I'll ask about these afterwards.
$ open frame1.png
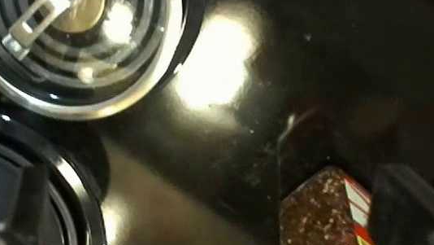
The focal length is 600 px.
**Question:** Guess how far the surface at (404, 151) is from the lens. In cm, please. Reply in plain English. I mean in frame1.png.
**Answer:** That's 45 cm.

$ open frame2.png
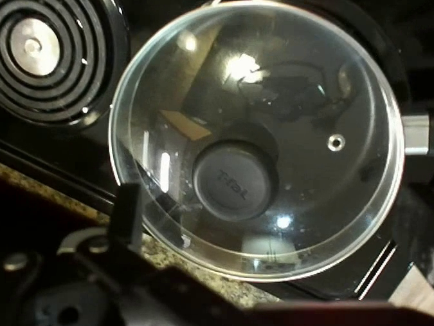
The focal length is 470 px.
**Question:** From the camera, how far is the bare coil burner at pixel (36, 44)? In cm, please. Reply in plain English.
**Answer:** Looks like 44 cm.

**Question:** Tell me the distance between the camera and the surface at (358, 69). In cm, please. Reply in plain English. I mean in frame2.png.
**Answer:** Depth: 28 cm.

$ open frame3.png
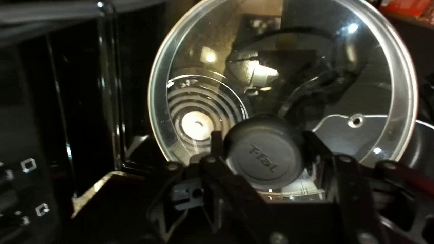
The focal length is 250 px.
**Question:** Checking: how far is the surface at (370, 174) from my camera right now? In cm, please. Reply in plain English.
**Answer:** Maybe 12 cm.

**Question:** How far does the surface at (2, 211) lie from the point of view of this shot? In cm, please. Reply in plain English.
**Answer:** Depth: 27 cm.

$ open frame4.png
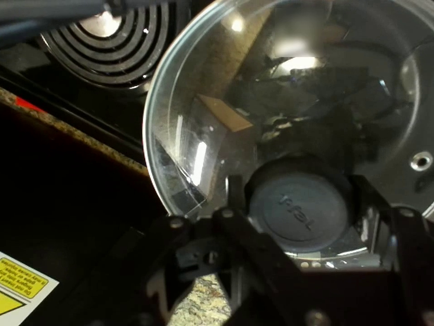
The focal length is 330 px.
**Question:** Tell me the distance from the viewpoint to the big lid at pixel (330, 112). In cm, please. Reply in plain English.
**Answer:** Its depth is about 19 cm.

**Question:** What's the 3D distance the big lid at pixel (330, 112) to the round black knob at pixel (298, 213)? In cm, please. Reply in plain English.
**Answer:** The distance is about 7 cm.

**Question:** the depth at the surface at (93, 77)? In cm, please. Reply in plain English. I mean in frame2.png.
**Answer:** The surface at (93, 77) sits about 45 cm away.

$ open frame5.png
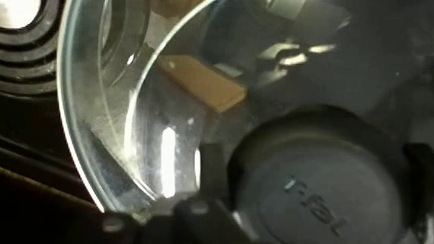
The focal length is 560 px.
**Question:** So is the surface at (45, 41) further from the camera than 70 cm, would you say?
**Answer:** no

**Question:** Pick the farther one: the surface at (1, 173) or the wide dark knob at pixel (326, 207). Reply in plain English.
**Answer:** The farther one is the surface at (1, 173).

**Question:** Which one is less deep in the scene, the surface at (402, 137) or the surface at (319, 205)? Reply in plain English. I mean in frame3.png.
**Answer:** The surface at (319, 205), it seems.

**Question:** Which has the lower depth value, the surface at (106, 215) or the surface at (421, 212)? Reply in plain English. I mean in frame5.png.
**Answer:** The surface at (106, 215), I think.

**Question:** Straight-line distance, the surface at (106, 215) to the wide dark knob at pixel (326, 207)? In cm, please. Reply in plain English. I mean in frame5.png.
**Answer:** The distance is about 6 cm.

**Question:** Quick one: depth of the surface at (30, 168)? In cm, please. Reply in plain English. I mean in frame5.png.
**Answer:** It's roughly 42 cm from the lens.

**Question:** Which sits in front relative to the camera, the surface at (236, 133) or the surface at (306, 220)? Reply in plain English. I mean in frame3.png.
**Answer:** Should be the surface at (306, 220).

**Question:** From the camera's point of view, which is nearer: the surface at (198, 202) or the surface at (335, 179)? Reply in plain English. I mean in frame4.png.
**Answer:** Going with the surface at (335, 179).

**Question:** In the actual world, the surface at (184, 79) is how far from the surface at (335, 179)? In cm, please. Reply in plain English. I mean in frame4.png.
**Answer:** That's roughly 10 cm.

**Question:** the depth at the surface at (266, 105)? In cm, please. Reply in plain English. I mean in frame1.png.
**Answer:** Roughly 45 cm.

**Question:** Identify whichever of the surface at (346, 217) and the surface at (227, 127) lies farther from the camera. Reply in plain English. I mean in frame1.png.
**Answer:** Farther: the surface at (227, 127)

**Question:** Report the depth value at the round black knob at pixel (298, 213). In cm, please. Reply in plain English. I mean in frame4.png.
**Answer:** That's 15 cm.

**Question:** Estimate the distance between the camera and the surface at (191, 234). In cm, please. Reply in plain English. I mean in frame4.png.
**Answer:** 12 cm.

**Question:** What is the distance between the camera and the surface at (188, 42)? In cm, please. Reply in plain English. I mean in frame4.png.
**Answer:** Its depth is about 18 cm.

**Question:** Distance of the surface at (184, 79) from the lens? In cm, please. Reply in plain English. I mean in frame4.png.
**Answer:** That's 19 cm.

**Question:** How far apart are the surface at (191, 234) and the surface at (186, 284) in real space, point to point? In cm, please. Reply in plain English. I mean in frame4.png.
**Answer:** It comes to 2 cm.

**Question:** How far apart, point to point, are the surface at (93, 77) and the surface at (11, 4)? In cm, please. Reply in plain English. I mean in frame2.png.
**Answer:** Best guess: 10 cm.

